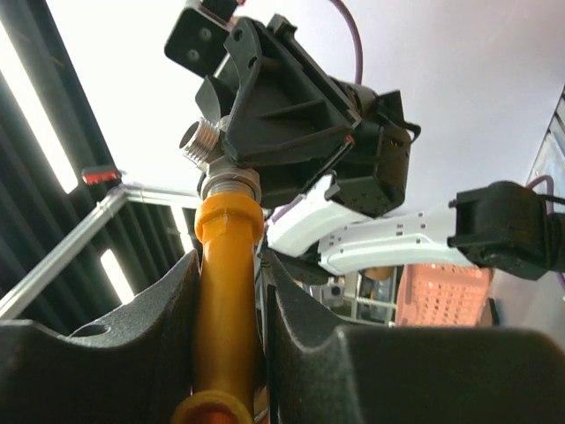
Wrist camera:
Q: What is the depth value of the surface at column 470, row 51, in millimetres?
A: approximately 598 mm
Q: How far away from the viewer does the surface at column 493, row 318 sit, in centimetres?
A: approximately 77.6 cm
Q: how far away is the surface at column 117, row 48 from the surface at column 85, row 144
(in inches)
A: approximately 69.6 in
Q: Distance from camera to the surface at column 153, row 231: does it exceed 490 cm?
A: no
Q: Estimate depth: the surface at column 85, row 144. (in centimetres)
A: approximately 225.7 cm
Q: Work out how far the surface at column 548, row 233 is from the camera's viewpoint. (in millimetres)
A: approximately 399 mm
